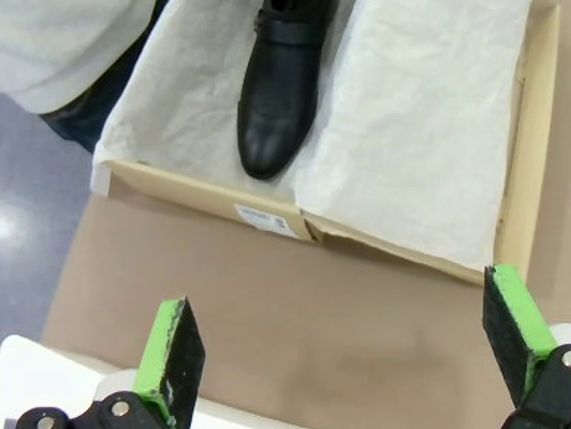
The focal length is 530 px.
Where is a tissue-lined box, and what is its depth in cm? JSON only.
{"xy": [169, 138], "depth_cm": 60.1}
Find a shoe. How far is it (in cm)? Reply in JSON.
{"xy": [279, 87], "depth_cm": 56.9}
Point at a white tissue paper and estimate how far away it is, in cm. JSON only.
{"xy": [407, 168], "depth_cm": 49.3}
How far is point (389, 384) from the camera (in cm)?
48.9
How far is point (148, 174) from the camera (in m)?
0.490
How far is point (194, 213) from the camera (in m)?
0.574
